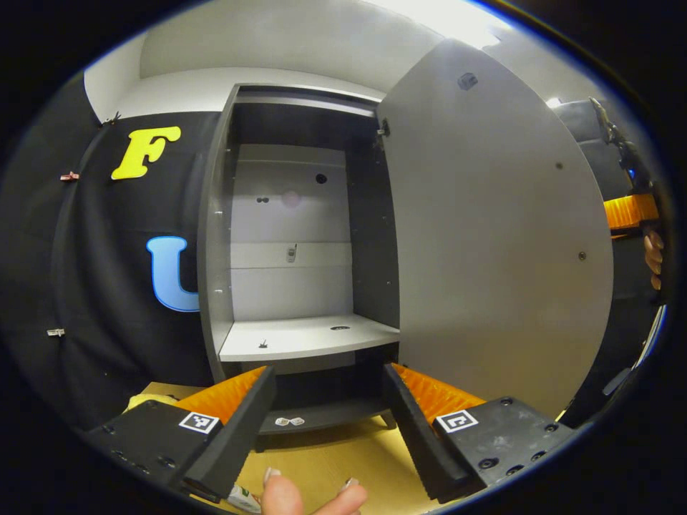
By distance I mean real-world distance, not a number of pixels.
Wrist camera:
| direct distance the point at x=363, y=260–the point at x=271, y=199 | 33.4 centimeters |
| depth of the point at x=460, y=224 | 28.7 centimeters |
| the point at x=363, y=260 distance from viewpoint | 61.8 centimeters |
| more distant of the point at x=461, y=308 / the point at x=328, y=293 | the point at x=328, y=293 |
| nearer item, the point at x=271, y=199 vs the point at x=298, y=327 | the point at x=298, y=327 |
